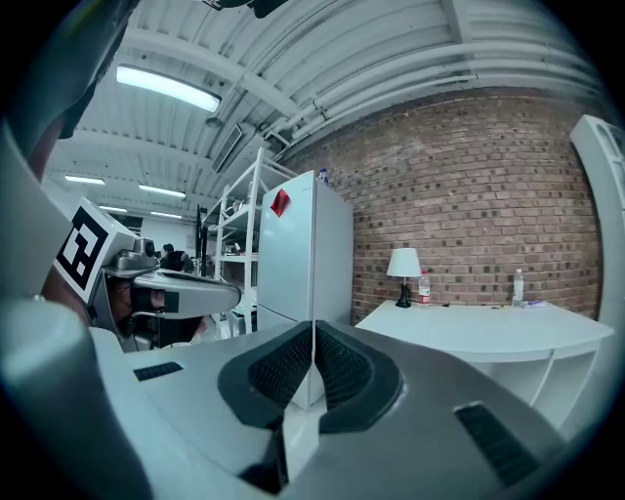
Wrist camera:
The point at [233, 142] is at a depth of 1619 mm.
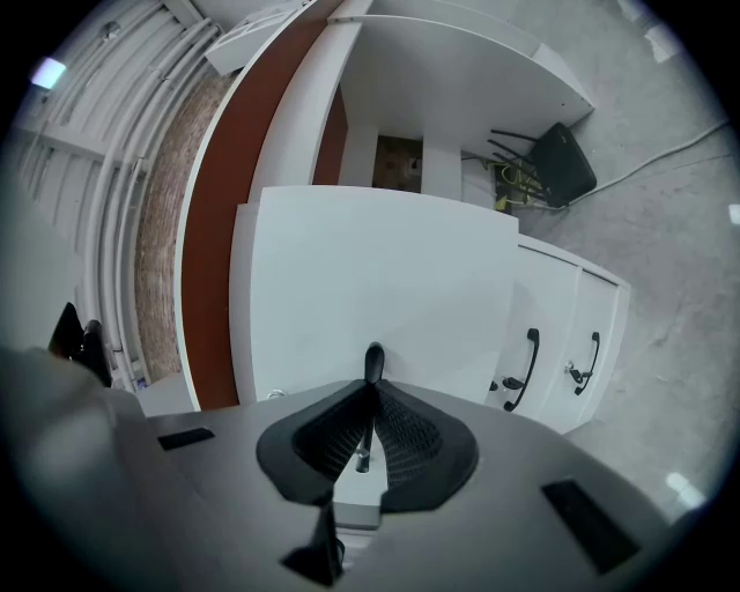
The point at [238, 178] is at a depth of 147 mm.
